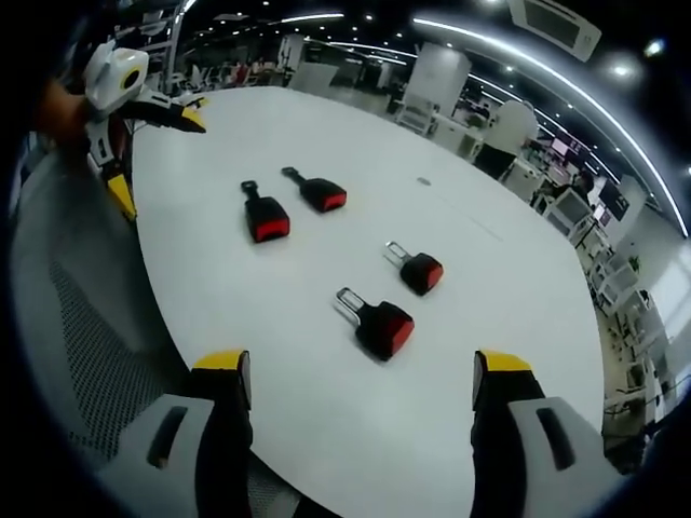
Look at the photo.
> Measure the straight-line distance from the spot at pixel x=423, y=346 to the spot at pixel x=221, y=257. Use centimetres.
About 26.5 centimetres
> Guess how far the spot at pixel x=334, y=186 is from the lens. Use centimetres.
About 37.0 centimetres
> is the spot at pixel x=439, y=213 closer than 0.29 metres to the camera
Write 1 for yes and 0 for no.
0
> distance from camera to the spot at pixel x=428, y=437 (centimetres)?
About 16.5 centimetres
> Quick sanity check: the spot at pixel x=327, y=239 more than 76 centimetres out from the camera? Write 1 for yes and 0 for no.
0
